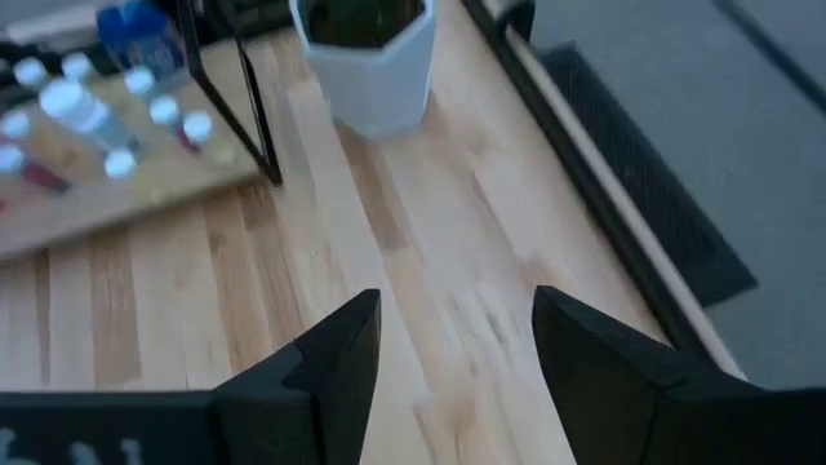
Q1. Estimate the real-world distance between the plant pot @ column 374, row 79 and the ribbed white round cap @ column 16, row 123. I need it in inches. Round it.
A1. 14 inches

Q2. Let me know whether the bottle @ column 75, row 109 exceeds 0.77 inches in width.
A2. yes

